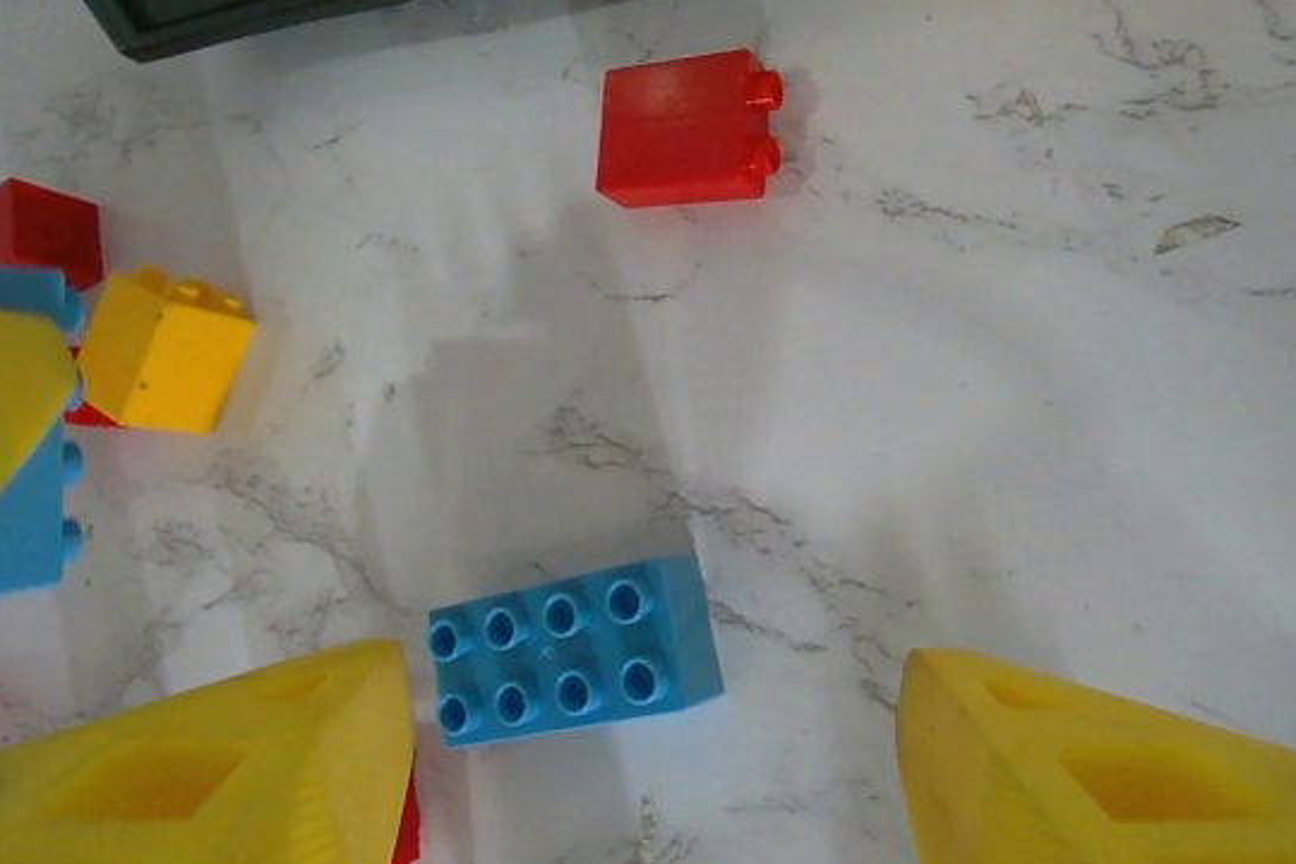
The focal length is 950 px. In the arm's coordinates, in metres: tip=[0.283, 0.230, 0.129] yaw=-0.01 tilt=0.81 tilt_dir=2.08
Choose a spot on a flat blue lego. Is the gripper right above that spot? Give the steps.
Flat blue lego: at (574, 649)
Spot straight below the gripper: (917, 632)
Gap right in the picture ≈ -0.069 m
Gap up in the picture ≈ -0.005 m
Picture right, in the arm's axes = (cos(yaw), sin(yaw)) = (cos(-0.01), sin(-0.01)) = (1.000, -0.010)
Picture up, in the arm's axes = (-sin(yaw), cos(yaw)) = (0.010, 1.000)
Move = gap right × picture right + gap up × picture up = -0.069 × (1.000, -0.010) + (-0.005) × (0.010, 1.000) = (-0.069, -0.004) m
New position = tip + move = (0.283, 0.230) + (-0.069, -0.004) = (0.214, 0.226) m
Distance to move = √((-0.069)² + (-0.004)²) = 0.069 m
Lined up (within 0.02 m)? 0.069 ≥ 0.02, so no
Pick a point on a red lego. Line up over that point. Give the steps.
Red lego: at (687, 133)
Spot straight below the gripper: (917, 632)
Gap right in the picture ≈ -0.041 m
Gap up in the picture ≈ 0.112 m
Picture right, in the arm's axes = (cos(yaw), sin(yaw)) = (cos(-0.01), sin(-0.01)) = (1.000, -0.010)
Picture up, in the arm's axes = (-sin(yaw), cos(yaw)) = (0.010, 1.000)
Move = gap right × picture right + gap up × picture up = -0.041 × (1.000, -0.010) + 0.112 × (0.010, 1.000) = (-0.040, 0.112) m
New position = tip + move = (0.283, 0.230) + (-0.040, 0.112) = (0.243, 0.342) m
Distance to move = √((-0.040)² + 0.112²) = 0.119 m
Lined up before moving (within 0.02 m)? 0.119 ≥ 0.02, so no
